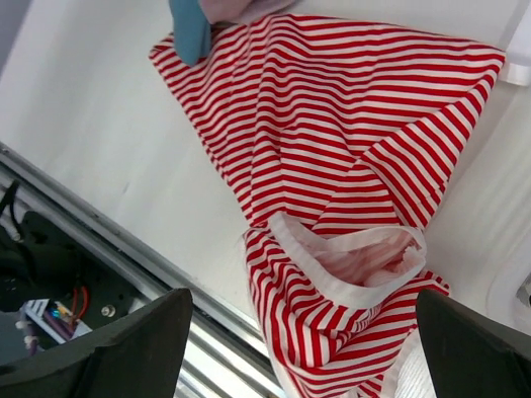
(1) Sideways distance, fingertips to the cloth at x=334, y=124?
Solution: 2.6 centimetres to the right, roughly.
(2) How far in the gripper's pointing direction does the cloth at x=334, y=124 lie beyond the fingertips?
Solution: Around 22.3 centimetres to go.
